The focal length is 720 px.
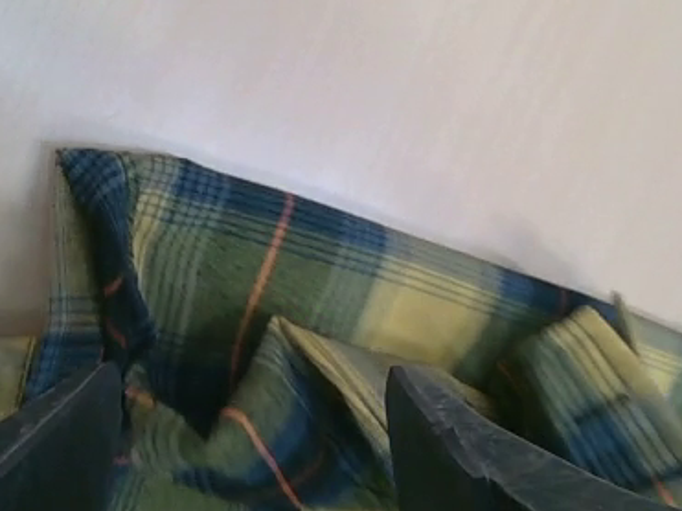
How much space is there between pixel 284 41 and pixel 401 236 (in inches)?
3.08

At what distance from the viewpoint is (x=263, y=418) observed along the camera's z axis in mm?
214

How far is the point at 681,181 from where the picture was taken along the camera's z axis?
35.0 centimetres

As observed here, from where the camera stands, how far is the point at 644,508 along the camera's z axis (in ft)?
0.252

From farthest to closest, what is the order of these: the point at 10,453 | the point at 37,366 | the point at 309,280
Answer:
the point at 309,280 > the point at 37,366 > the point at 10,453

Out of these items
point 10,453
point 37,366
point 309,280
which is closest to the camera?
point 10,453

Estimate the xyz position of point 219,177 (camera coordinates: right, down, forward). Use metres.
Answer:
(-0.038, -0.024, 0.222)

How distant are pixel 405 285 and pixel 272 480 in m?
0.083

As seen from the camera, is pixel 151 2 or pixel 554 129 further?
pixel 554 129

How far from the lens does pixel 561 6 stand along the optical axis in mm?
295

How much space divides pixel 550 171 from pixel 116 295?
0.623 feet

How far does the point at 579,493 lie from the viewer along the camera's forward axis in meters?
0.081

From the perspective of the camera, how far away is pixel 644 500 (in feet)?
0.264

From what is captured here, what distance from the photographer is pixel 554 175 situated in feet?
1.011

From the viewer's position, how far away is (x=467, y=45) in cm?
27.5

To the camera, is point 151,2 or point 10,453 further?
point 151,2

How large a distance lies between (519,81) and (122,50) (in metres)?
0.155

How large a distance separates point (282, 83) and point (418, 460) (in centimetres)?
15.9

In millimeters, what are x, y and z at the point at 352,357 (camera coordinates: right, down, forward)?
(3, 35, 244)

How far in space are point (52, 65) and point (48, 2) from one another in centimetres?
1.7

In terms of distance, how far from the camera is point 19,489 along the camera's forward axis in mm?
84

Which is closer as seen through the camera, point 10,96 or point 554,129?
point 10,96

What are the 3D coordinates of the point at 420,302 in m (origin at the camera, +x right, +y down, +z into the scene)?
(0.028, 0.017, 0.265)
